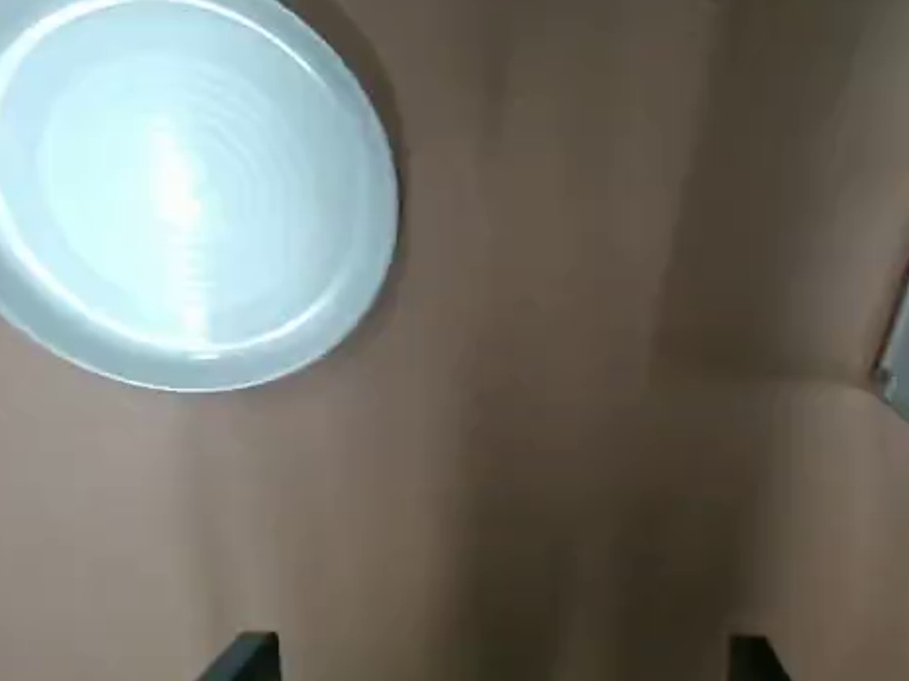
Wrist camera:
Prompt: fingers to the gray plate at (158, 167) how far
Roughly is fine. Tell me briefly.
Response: About 280 millimetres.

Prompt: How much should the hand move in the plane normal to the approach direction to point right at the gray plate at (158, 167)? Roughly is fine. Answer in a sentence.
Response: You'd move 164 millimetres to the left and 128 millimetres up.

